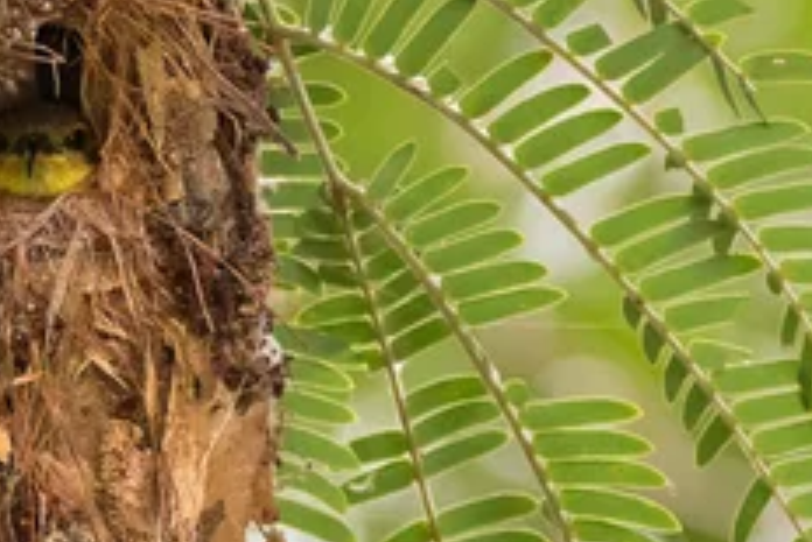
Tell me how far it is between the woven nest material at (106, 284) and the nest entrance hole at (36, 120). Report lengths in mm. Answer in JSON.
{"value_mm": 65}
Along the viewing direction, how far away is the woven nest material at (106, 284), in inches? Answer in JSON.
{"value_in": 21.3}
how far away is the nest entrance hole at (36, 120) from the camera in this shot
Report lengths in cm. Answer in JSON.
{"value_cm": 59.9}
